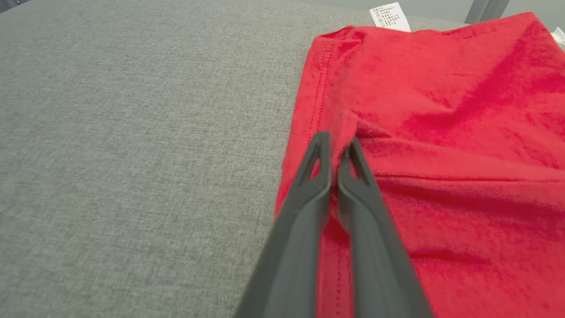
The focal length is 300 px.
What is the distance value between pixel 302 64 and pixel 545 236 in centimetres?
17.2

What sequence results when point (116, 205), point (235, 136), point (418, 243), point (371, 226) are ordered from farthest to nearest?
point (235, 136) → point (116, 205) → point (418, 243) → point (371, 226)

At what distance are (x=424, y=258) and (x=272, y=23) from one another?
0.222m

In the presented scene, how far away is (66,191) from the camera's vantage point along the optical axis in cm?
15.3

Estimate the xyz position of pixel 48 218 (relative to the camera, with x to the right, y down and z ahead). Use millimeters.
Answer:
(-101, 26, 144)

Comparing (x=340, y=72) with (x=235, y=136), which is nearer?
(x=235, y=136)

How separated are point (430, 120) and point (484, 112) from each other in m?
0.045

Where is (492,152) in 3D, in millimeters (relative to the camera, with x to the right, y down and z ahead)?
(118, -3, 154)

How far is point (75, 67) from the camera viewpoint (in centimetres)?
21.4

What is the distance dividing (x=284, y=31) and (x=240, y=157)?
0.458 ft

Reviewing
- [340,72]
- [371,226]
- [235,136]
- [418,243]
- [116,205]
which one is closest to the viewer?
[371,226]

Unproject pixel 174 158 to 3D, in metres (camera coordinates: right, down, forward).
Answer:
(-0.054, -0.001, 0.163)

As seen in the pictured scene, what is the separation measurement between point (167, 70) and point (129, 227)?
0.375ft

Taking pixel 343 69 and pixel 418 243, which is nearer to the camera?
pixel 418 243

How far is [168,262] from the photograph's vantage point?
132 mm

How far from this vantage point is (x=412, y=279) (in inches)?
2.27

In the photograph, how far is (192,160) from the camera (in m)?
0.162

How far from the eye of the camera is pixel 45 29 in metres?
0.256

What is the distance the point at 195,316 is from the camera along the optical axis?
12.0 centimetres

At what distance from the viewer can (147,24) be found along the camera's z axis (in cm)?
25.4

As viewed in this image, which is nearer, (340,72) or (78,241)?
(78,241)

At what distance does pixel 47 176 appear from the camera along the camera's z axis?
0.518 ft

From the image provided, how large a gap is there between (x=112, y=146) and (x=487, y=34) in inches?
9.85
